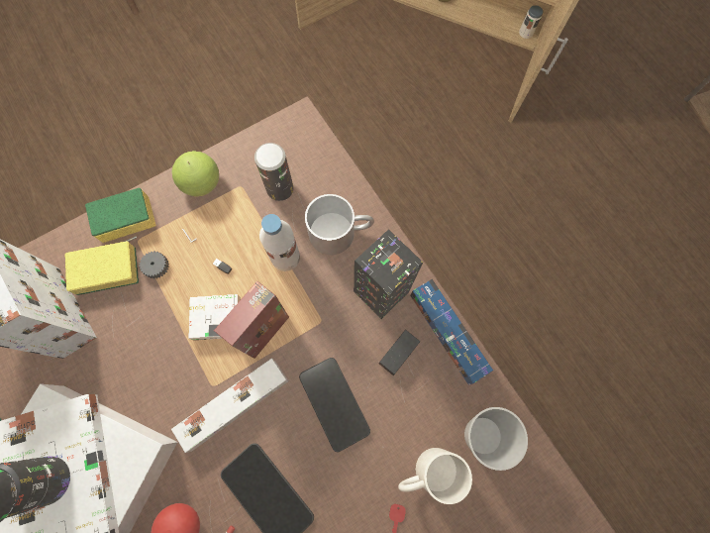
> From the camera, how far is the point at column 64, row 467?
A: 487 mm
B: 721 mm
B
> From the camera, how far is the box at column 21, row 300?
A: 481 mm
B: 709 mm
B
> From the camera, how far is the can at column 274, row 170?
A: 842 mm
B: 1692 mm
A
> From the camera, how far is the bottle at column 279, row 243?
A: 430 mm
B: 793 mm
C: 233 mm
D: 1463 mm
B
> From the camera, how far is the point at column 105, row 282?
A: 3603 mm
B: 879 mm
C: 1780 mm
B
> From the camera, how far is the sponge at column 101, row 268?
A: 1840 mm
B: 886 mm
B
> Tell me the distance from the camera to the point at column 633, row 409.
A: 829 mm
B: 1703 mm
B
